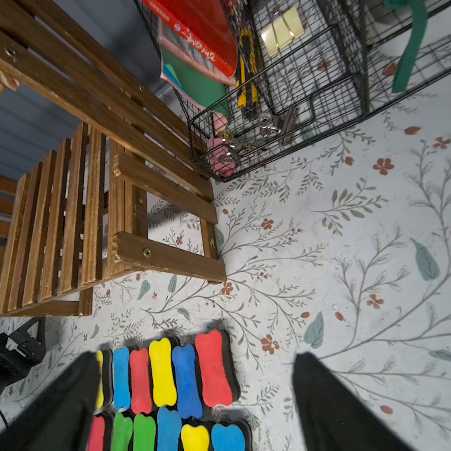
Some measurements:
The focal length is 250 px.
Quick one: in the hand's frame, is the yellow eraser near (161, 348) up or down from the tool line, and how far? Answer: 20.3 centimetres down
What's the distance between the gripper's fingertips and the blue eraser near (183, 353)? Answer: 24.0 centimetres
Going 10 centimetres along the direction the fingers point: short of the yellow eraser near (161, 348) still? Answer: yes
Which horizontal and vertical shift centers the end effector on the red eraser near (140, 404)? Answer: 7.7 centimetres to the left, then 26.1 centimetres down
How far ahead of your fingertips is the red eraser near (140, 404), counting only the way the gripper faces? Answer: 13.3 centimetres
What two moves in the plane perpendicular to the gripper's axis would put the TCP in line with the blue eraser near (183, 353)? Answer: 2.0 centimetres to the left, then 18.8 centimetres down
